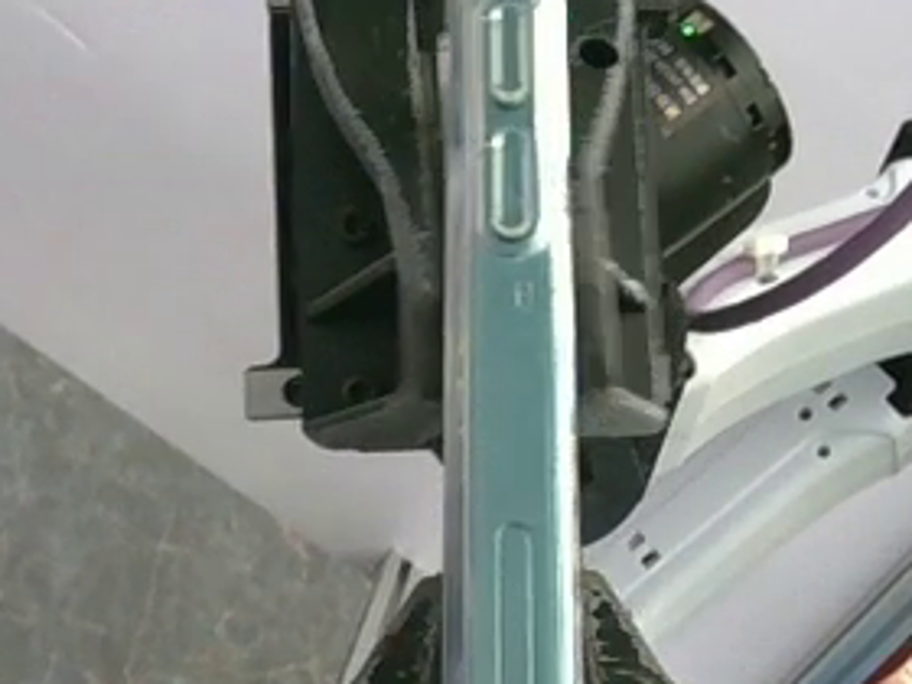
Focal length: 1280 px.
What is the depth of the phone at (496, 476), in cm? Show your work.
Actual size ≈ 1.0 cm
Endpoints: (449, 476), (576, 477)
Size in pixels = √((576 − 449)² + (477 − 476)²) = 127 px
Distance from the camera = focal length × actual size ÷ size in pixels = 1280 × 1.0 ÷ 127 = 10.1 cm
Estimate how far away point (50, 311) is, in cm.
83.8
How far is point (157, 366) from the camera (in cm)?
85.0
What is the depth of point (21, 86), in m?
0.79
